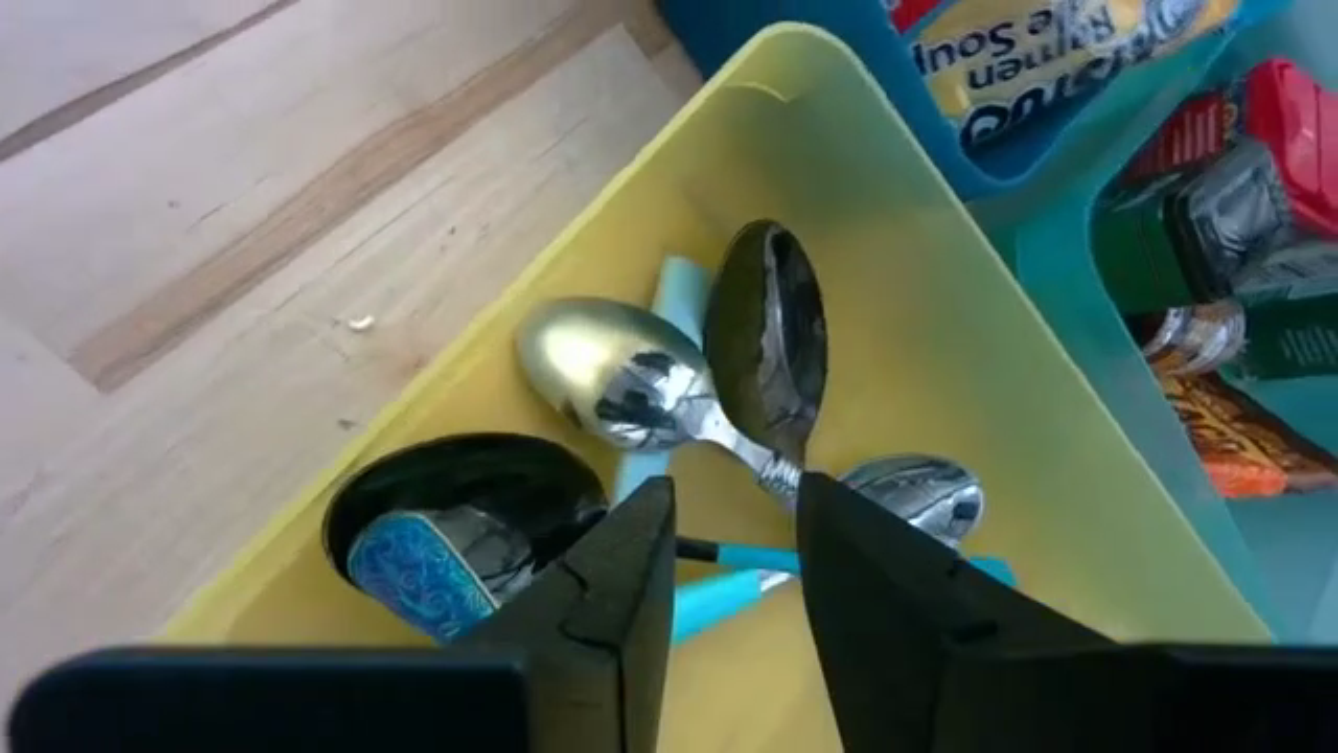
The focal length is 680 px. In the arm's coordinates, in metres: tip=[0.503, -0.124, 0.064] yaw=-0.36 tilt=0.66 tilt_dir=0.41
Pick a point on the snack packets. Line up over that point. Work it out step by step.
Snack packets: at (1048, 61)
Going straight down, the gripper lands at: (612, 486)
Error right in the image: about 0.101 m
Error up in the image: about 0.107 m
Image right, in the arm's axes = (cos(yaw), sin(yaw)) = (cos(-0.36), sin(-0.36)) = (0.936, -0.352)
Image up, in the arm's axes = (-sin(yaw), cos(yaw)) = (0.352, 0.936)
Move = error right * image right + error up * image up = 0.101 * (0.936, -0.352) + 0.107 * (0.352, 0.936) = (0.132, 0.065) m
Target = tip + move = (0.503, -0.124) + (0.132, 0.065) = (0.635, -0.059) m
Distance to move = sqrt(0.132^2 + 0.065^2) = 0.147 m
Lined up before the move (within 0.02 m)? 0.147 >= 0.02, so no
